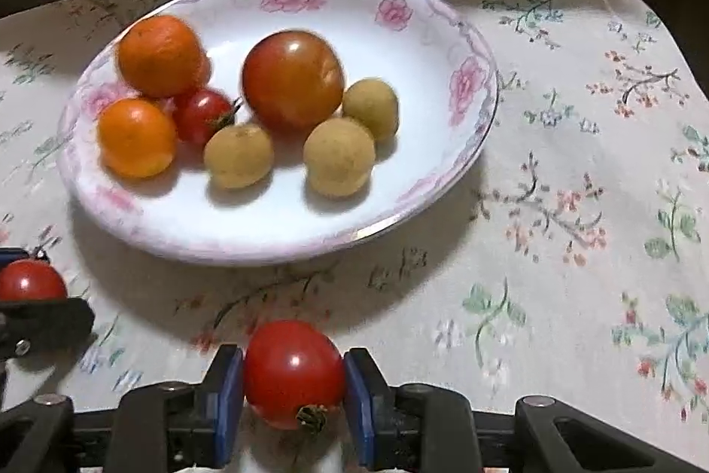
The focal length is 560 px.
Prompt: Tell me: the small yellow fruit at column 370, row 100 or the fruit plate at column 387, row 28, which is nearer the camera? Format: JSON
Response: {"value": "small yellow fruit"}

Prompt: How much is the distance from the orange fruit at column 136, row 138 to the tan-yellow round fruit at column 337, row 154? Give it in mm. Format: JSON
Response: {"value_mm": 78}

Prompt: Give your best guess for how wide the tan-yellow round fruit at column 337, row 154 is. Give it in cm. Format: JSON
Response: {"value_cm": 2.7}

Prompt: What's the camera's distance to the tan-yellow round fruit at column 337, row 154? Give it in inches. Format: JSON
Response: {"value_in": 8.0}

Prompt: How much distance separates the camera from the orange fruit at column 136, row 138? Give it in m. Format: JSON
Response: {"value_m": 0.212}

